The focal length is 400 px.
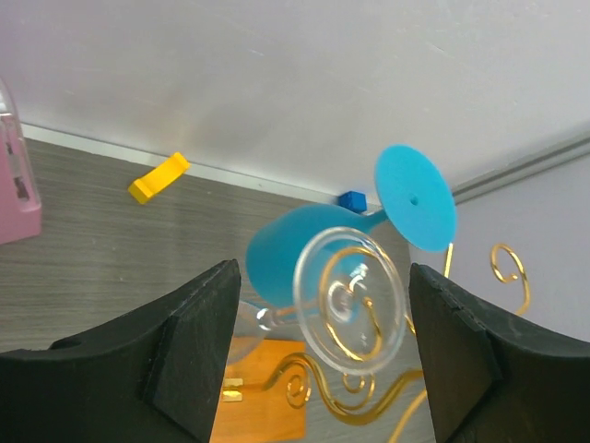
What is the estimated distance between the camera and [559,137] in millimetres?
589

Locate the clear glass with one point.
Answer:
(348, 299)

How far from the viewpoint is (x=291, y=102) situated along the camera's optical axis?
1.518ft

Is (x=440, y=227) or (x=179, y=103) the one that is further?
(x=179, y=103)

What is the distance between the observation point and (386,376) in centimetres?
65.6

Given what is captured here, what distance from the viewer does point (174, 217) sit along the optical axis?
51.9 cm

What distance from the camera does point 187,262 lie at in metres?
0.51

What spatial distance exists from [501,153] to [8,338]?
2.247ft

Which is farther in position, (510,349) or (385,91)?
(385,91)

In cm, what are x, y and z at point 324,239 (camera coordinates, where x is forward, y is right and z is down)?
(19.7, 1.5, 0.9)

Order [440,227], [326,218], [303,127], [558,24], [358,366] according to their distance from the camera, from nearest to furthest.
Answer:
[358,366]
[440,227]
[326,218]
[558,24]
[303,127]

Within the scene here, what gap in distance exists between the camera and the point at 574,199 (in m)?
0.60

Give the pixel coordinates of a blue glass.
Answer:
[277, 251]

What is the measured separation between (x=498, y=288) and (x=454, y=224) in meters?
0.50

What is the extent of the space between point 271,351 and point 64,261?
10.17 inches

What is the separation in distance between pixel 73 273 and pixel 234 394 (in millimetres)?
221

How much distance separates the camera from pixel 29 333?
39.5 cm

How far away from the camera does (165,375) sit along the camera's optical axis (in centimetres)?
8.6

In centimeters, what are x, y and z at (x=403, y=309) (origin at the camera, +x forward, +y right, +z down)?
(20.8, 5.8, 4.7)
